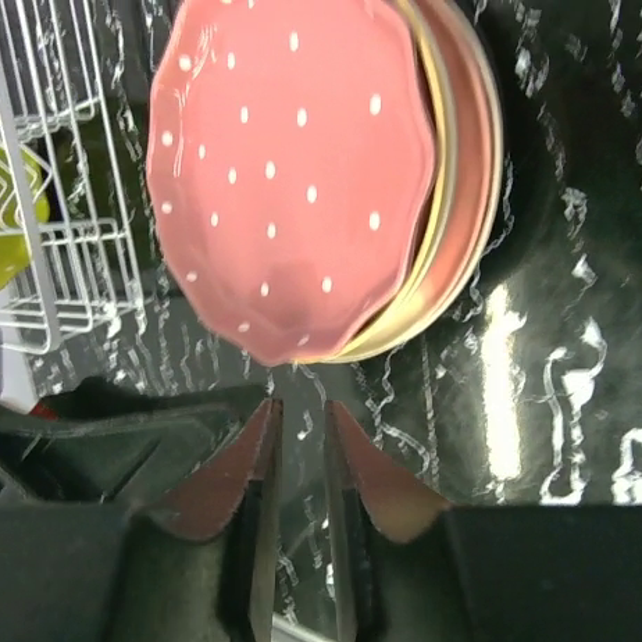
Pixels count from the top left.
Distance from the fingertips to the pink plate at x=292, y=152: 6.4 inches.
